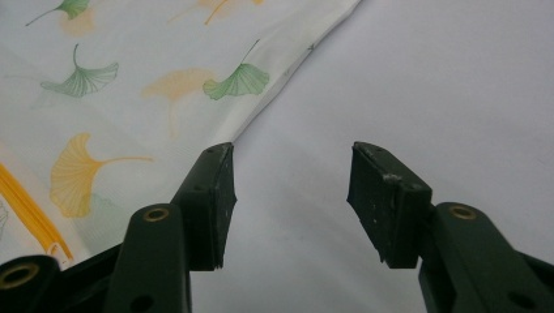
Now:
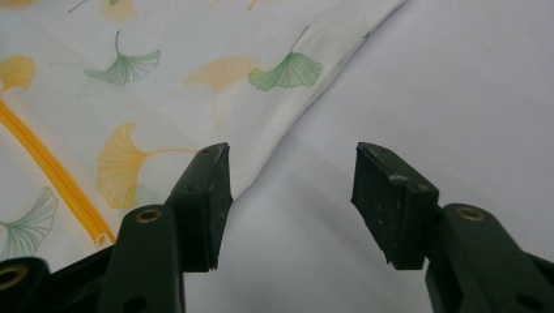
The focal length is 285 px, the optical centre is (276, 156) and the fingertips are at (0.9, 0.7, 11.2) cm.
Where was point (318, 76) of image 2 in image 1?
[265, 85]
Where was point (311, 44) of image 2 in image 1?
[260, 56]
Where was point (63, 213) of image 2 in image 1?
[13, 224]
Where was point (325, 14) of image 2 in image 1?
[275, 28]
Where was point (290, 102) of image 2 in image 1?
[238, 109]
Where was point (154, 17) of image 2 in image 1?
[114, 31]
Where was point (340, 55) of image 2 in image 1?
[286, 66]
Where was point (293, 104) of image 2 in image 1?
[241, 112]
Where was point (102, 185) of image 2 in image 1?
[55, 195]
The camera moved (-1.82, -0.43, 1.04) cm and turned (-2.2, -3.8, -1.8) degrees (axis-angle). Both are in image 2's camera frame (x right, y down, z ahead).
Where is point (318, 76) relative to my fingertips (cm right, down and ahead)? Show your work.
Same point in image 1: (265, 85)
Lens distortion: small
With the camera's turn undone = (265, 85) rotated by (2.2, 3.8, 1.8) degrees = (286, 73)
Disparity in x = 286 − 318 = -32 px
Pixels from centre = 286 − 276 = 10 px
Depth = (focal length × move right − pixels from centre × move ahead) ÷ disparity = (285 × (-1.82) − 10 × 1.04) ÷ (-32) = (-518.7 − 10.4) ÷ (-32) = -529.1 ÷ (-32) = 16.5 cm
Right of the camera = (x − centre x) × depth ÷ focal length = (318 − 276) × 16.5 ÷ 285 = 2.4 cm
Down from the camera = (y − centre y) × depth ÷ focal length = (76 − 156) × 16.5 ÷ 285 = -4.6 cm
From the fingertips = (right, down, depth) − fingertips = (2.4, -4.6, 16.5) − (0.9, 0.7, 11.2) = (1.5, -5.3, 5.3) cm
If I closed now, would that point be between the fingertips? no
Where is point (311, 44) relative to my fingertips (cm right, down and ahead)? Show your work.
Same point in image 1: (260, 56)
Lens distortion: small
With the camera's turn undone = (260, 56) rotated by (2.2, 3.8, 1.8) degrees = (282, 43)
Disparity in x = 282 − 311 = -29 px
Pixels from centre = 282 − 276 = 6 px
Depth = (focal length × move right − pixels from centre × move ahead) ÷ disparity = (285 × (-1.82) − 6 × 1.04) ÷ (-29) = (-518.7 − 6.24) ÷ (-29) = -524.94 ÷ (-29) = 18.1 cm
Right of the camera = (x − centre x) × depth ÷ focal length = (311 − 276) × 18.1 ÷ 285 = 2.2 cm
Down from the camera = (y − centre y) × depth ÷ focal length = (44 − 156) × 18.1 ÷ 285 = -7.1 cm
From the fingertips = (right, down, depth) − fingertips = (2.2, -7.1, 18.1) − (0.9, 0.7, 11.2) = (1.3, -7.8, 6.9) cm
If I closed now, would that point be between the fingertips? no
